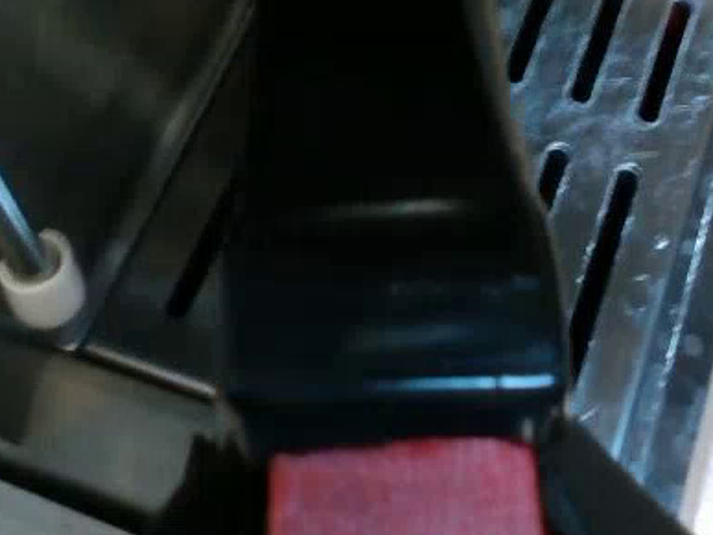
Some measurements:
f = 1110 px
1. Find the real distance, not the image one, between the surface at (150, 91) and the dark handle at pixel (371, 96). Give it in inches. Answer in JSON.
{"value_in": 6.0}
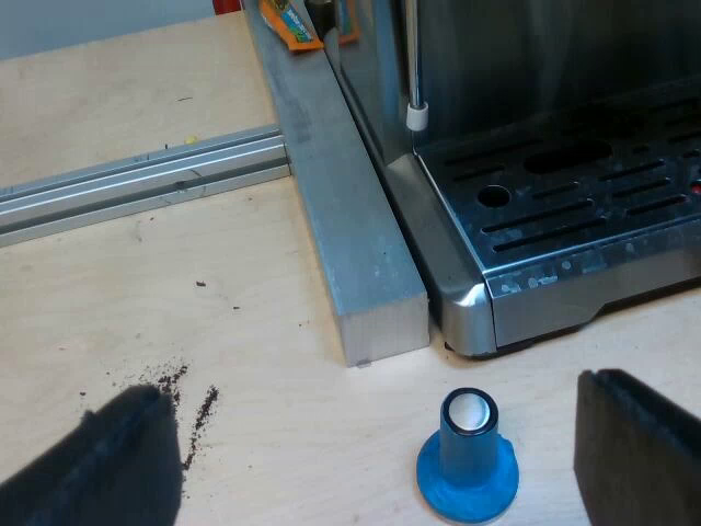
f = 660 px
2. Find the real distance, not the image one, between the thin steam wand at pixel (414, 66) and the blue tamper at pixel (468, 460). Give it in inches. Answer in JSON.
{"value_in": 8.6}
